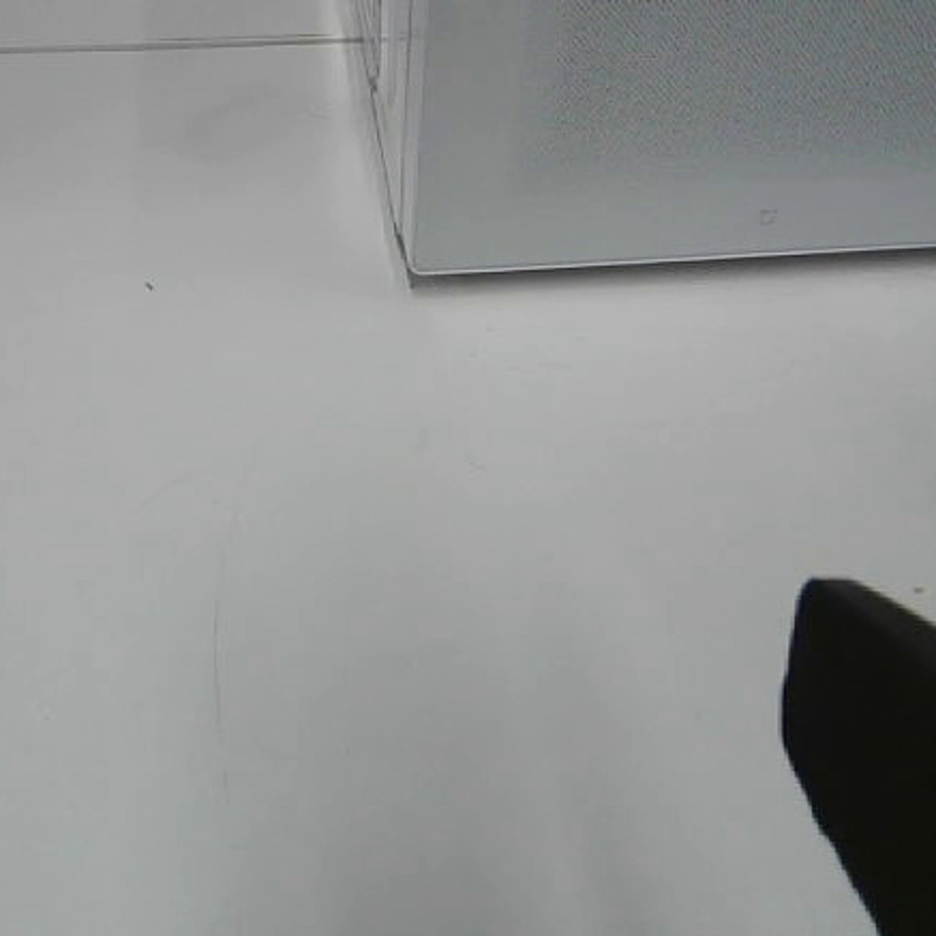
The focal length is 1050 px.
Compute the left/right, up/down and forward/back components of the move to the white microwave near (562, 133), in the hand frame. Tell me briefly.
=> Looks like 3.4 inches right, 1.7 inches up and 15.1 inches forward.
